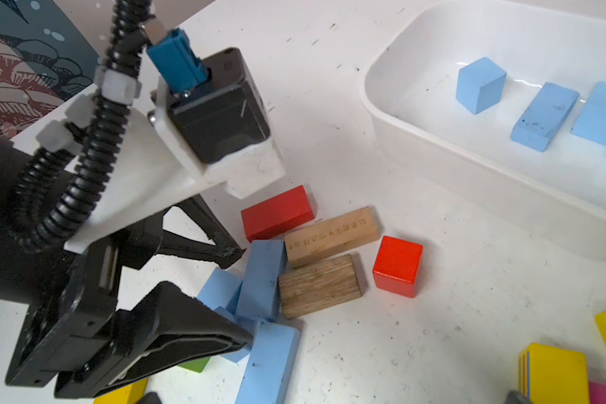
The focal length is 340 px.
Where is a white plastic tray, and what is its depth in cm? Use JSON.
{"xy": [583, 47], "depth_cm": 27.5}
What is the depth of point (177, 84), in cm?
11.9
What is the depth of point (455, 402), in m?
0.212
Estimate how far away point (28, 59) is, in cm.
49.9
